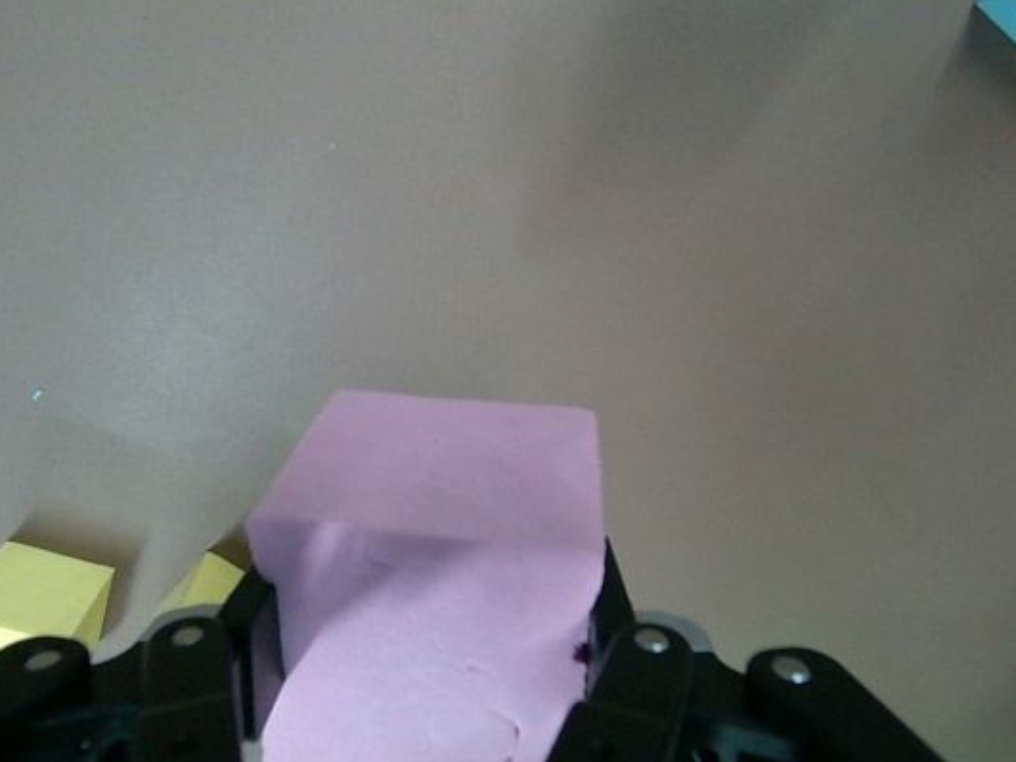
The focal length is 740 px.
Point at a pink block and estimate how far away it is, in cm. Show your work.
Pixel: (427, 533)
Endpoints: (268, 578), (601, 578)
Span in the image = 601 - 268 = 333 px
Physical span: about 6.0 cm
Depth = focal length * physical span / span in the image = 740 * 6.0 / 333 = 13.3 cm
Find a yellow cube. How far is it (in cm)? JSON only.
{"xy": [31, 592], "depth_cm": 40.7}
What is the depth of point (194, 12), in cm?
33.8
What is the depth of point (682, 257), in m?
0.387
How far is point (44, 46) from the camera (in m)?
0.341
